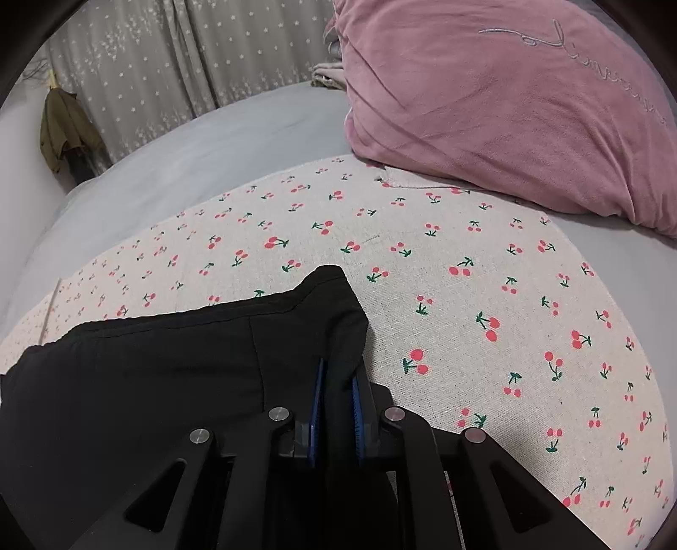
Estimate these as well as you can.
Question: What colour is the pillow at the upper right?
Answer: Dusty pink

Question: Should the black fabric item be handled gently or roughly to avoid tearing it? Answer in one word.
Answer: Gently

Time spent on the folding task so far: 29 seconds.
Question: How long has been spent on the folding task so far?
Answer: So far, 29 seconds have been spent on the folding task.

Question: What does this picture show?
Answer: A gripper holds part of a black garment over a patterned cloth on a bed-like surface, with a pillow and curtains behind it.

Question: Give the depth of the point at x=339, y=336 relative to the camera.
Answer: 4.9 in

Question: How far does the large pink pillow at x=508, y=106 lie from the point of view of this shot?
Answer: 5.7 in

